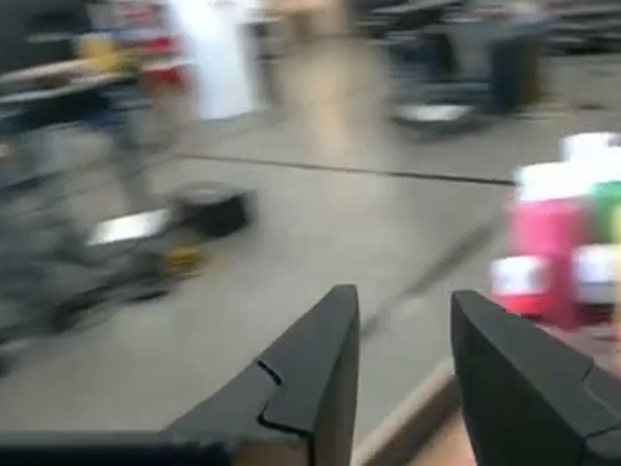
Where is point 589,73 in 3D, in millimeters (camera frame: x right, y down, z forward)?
(2375, -1358, 4808)

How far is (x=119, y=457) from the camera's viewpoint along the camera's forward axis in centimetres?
3.7

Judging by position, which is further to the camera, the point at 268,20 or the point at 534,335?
the point at 268,20

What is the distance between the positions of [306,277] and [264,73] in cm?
341.2

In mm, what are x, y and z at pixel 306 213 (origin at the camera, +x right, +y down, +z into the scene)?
(-14, -113, 3416)

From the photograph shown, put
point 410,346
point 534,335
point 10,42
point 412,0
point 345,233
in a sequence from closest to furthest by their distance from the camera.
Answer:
point 534,335 → point 410,346 → point 10,42 → point 345,233 → point 412,0

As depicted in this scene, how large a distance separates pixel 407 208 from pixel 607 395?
3152 millimetres

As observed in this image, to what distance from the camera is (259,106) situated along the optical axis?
5.692m

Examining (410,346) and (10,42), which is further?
(10,42)

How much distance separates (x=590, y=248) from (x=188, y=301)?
2390 millimetres

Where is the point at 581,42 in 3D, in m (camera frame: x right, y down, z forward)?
(2.264, -1.587, 4.699)

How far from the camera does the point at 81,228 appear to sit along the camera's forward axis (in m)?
3.633

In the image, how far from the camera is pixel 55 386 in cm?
226.7

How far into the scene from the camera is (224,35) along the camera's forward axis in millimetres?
5317

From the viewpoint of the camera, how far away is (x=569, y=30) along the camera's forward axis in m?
4.677

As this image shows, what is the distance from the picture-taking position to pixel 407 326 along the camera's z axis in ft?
6.982

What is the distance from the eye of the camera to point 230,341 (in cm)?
230.9

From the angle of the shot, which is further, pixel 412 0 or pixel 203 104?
pixel 203 104

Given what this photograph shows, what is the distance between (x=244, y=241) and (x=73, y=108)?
1.070 m

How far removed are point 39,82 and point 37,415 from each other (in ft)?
5.069

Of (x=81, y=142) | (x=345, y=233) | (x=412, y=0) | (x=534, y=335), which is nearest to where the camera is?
(x=534, y=335)

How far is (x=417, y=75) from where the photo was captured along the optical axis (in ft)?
14.739

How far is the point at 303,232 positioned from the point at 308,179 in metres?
0.901
